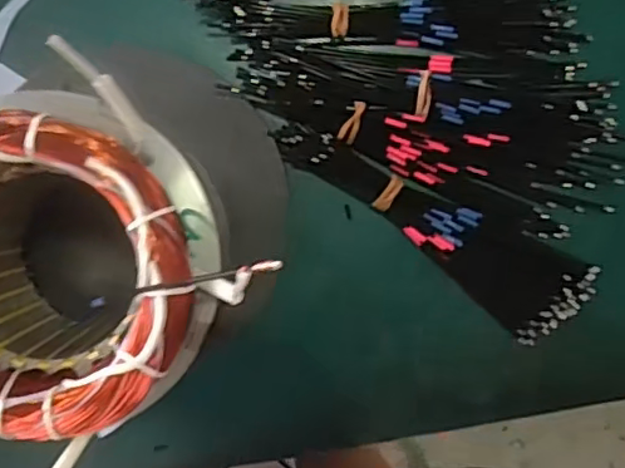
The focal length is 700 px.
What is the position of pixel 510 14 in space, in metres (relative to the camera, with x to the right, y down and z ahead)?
(0.118, -0.132, 0.435)

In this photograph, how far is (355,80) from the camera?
43.0 cm

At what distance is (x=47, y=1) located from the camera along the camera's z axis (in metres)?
0.42

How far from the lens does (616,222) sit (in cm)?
44.9

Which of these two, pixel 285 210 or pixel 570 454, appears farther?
pixel 570 454

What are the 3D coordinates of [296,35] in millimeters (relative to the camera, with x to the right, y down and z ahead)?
(-10, -120, 426)

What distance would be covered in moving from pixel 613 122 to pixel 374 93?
0.14m

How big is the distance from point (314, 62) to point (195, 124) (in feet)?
0.27

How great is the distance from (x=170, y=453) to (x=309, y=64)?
26.7 cm

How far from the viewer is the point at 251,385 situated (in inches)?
18.24

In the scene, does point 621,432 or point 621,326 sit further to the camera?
point 621,432

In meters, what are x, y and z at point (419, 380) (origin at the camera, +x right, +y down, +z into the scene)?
(0.067, 0.092, 0.450)

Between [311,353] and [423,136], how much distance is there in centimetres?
15.5

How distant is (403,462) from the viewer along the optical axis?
1174 mm

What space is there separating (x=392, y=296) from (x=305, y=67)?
0.15m

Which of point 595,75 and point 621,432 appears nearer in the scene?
point 595,75

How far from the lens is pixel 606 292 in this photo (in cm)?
45.7

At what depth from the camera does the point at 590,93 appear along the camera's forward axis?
438 millimetres

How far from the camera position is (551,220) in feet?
1.47

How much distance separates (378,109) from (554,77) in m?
0.11

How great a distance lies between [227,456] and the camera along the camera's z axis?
0.47 meters
